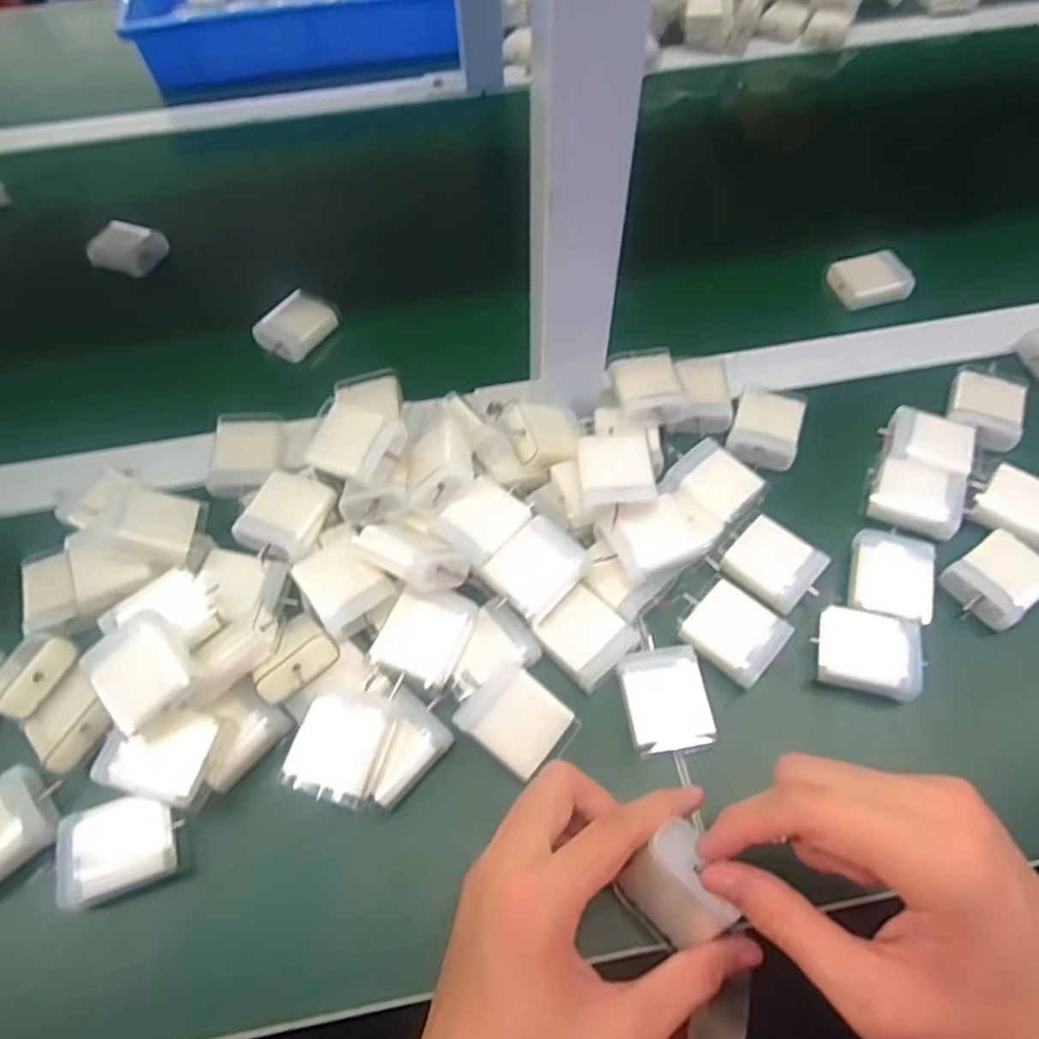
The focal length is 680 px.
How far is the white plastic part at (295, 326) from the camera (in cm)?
50.2
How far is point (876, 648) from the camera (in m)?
0.353
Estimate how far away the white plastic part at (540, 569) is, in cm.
37.6
